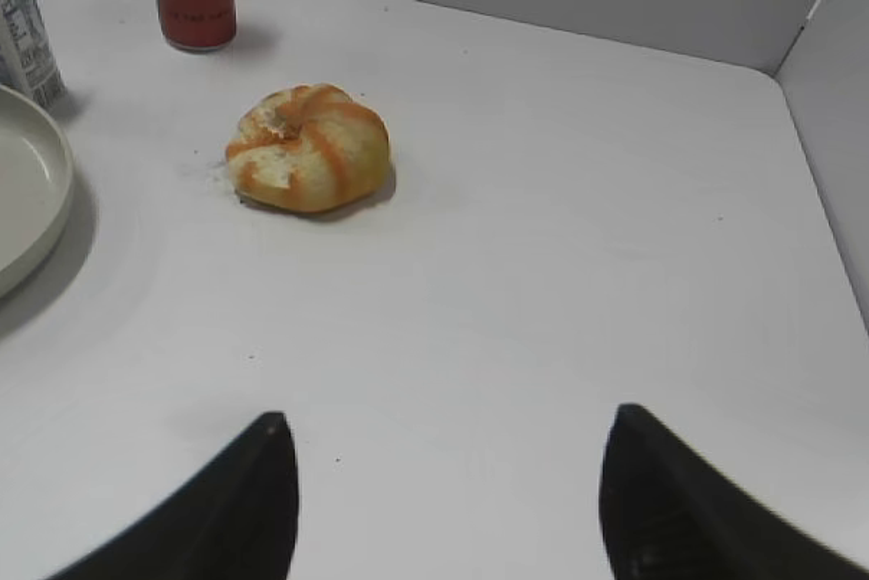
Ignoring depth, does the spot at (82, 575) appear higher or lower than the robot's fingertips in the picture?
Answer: lower
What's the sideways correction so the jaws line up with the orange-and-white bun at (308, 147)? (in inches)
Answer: 3.3 in to the left
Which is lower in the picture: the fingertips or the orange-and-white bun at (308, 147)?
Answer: the fingertips
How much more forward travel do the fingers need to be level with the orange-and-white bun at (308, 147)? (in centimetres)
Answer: approx. 34.2 cm
